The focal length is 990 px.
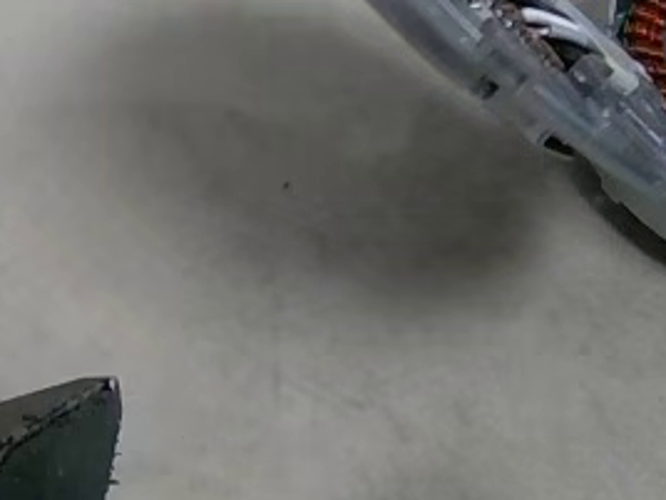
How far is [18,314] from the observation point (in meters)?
0.14

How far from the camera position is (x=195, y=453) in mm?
130

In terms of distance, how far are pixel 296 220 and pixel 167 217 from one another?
0.02 metres

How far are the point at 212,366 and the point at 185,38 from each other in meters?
0.07

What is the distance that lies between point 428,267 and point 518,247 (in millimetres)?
16

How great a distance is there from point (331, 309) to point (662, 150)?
0.05 m

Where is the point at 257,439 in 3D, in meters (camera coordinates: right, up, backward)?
(-0.010, -0.026, -0.133)

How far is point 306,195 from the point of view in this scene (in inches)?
6.36

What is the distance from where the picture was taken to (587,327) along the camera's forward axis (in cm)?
15.4

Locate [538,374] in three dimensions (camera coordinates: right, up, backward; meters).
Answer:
(0.031, -0.019, -0.147)

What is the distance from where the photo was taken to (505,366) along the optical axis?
0.481ft

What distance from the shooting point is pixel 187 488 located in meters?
0.13

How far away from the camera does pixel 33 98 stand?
164mm

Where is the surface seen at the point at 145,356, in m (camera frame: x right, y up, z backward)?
(-0.026, -0.015, -0.138)

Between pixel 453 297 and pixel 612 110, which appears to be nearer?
pixel 612 110

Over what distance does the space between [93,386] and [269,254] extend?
5.4 centimetres

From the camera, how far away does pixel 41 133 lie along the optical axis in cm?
16.0

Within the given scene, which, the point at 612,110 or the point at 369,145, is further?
the point at 369,145

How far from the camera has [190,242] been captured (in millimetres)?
152

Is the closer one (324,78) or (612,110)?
(612,110)
